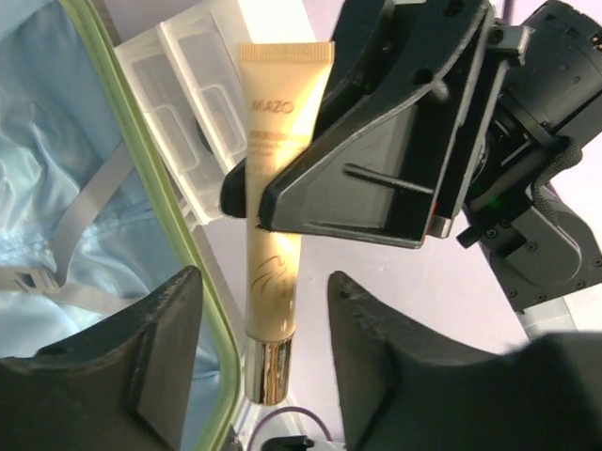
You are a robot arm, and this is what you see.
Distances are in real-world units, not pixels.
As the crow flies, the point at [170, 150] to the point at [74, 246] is 18.2 cm.
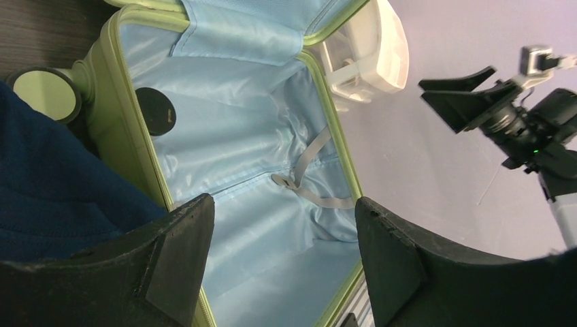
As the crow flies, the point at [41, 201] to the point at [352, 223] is 51.6 cm.
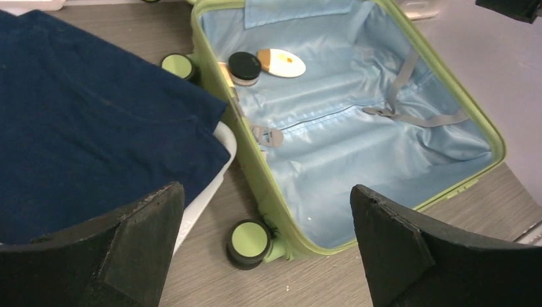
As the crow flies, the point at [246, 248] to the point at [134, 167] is 16.2 cm.
